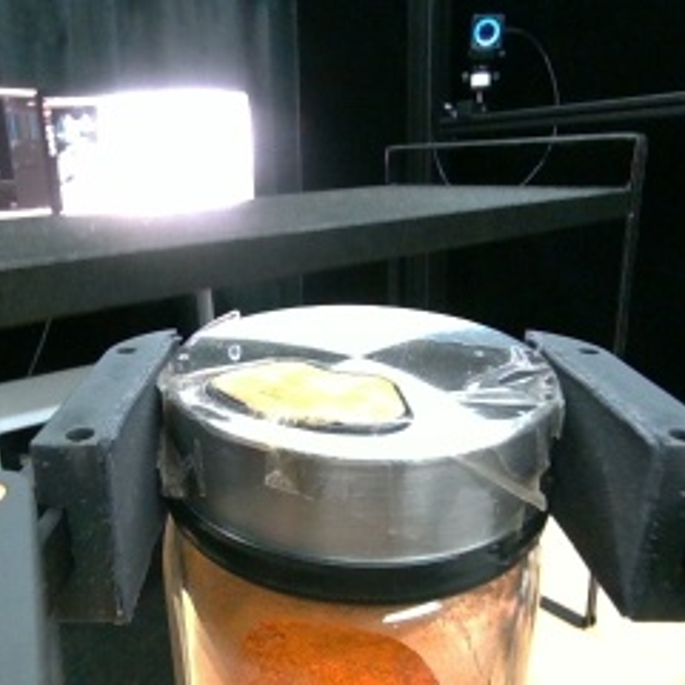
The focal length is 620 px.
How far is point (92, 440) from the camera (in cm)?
7.2
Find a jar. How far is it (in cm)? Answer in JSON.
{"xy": [378, 535], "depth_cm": 7.3}
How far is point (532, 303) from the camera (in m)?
1.39
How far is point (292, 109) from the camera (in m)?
2.42
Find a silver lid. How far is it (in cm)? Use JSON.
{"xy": [386, 486], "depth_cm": 7.1}
